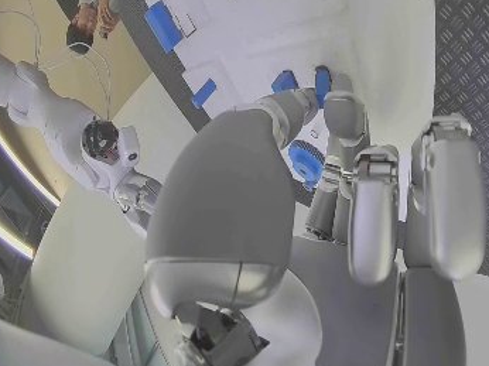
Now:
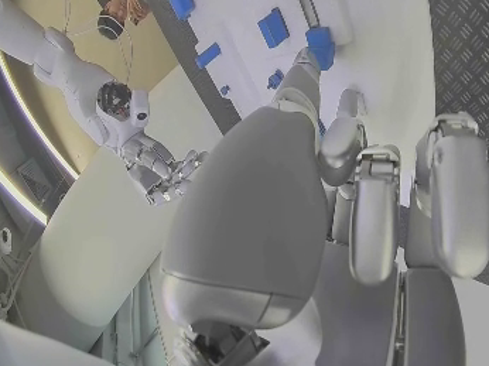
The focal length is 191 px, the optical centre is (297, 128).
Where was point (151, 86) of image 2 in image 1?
[126, 99]
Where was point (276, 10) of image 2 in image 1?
[288, 72]
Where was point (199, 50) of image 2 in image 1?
[192, 84]
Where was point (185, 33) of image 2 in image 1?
[169, 57]
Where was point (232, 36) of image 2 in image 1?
[231, 77]
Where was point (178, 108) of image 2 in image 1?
[156, 119]
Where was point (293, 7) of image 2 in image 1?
[308, 74]
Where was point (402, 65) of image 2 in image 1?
[405, 131]
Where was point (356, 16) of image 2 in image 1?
[370, 92]
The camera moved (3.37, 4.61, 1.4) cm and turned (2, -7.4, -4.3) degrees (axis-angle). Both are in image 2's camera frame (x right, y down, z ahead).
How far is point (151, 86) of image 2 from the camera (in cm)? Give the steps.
In image 1: (126, 99)
Lens distortion: too large to triangulate
Depth by eye ≈ 116.9 cm
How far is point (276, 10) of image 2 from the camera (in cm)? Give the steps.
In image 1: (288, 72)
Lens distortion: too large to triangulate
Depth by eye ≈ 14.4 cm
